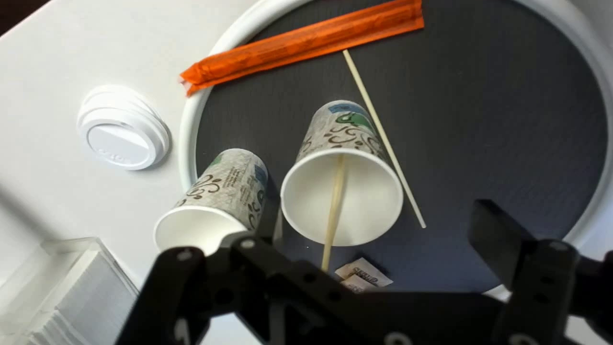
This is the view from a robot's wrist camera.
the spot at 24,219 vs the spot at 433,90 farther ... The spot at 24,219.
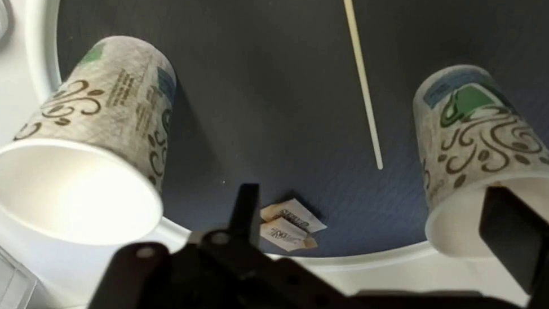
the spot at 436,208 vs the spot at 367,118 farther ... The spot at 367,118.
